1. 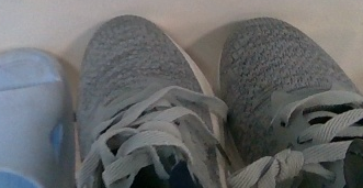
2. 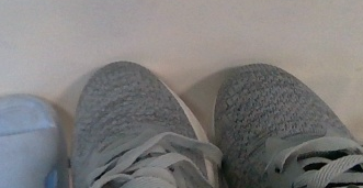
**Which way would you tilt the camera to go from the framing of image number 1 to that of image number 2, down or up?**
up

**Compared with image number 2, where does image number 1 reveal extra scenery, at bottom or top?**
bottom

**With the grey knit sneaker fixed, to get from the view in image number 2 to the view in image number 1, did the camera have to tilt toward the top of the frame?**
no

